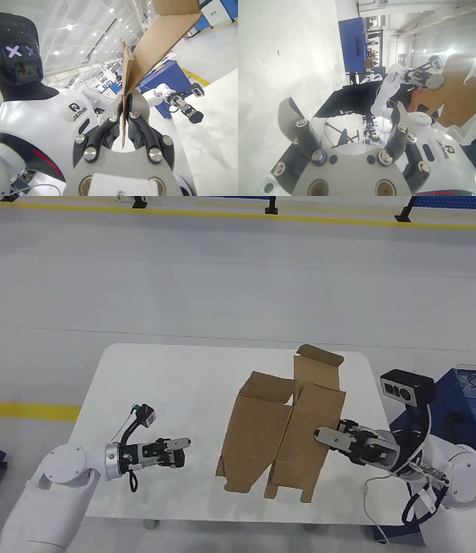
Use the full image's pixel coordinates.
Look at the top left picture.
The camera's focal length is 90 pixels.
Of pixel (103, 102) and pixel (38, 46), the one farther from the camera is pixel (103, 102).
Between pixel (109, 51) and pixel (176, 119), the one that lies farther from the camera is pixel (109, 51).
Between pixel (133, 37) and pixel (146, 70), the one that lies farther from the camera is pixel (133, 37).
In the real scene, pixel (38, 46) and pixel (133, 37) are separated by 753.8 cm, point to point.
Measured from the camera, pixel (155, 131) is 7.9 cm away.
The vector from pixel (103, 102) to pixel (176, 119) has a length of 50.7 cm.
